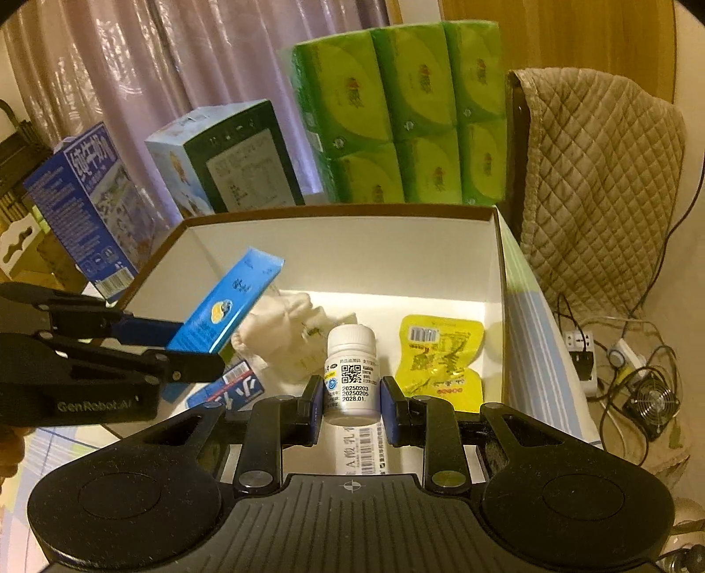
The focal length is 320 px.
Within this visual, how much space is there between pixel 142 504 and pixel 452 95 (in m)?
0.404

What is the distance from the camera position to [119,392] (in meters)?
0.103

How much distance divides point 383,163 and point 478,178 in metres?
0.141

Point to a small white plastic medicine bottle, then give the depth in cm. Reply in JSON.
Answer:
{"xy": [351, 370], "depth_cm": 12.3}

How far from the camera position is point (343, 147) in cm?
31.8

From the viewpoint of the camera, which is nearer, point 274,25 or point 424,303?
point 424,303

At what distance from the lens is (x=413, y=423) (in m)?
0.094

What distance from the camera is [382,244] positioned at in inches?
11.86

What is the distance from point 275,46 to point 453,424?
131.1cm

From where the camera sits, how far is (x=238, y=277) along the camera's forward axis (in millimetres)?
202

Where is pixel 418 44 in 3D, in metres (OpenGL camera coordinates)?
(0.067, 0.264, -0.253)

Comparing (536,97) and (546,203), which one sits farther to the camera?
(546,203)

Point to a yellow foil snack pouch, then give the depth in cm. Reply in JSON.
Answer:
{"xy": [436, 357], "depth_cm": 27.4}

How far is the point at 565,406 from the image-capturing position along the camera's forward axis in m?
0.232

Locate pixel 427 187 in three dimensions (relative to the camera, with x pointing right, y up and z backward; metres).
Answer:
(0.091, 0.143, -0.379)

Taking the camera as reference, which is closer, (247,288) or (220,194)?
(247,288)

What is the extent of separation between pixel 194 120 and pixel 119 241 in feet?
0.734

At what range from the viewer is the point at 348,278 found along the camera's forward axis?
0.346m

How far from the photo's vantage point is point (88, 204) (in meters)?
0.353
